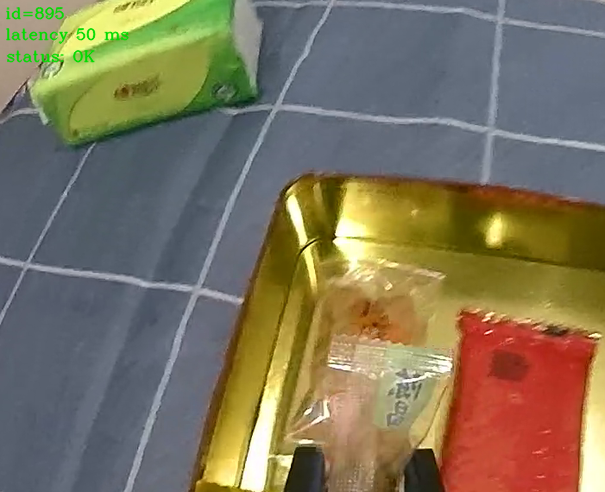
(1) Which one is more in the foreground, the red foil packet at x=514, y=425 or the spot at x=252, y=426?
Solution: the red foil packet at x=514, y=425
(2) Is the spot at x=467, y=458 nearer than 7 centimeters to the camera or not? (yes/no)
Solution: no
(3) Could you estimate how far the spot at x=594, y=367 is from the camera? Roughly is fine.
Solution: ~19 centimeters
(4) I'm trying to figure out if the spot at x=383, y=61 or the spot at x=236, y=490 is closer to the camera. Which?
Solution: the spot at x=236, y=490
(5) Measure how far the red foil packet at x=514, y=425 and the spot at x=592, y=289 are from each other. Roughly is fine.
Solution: ~8 centimeters
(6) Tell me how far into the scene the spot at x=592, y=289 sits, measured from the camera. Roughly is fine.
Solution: ~21 centimeters
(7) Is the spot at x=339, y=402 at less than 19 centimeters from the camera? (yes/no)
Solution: yes
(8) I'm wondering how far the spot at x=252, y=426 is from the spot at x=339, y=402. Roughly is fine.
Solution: ~9 centimeters
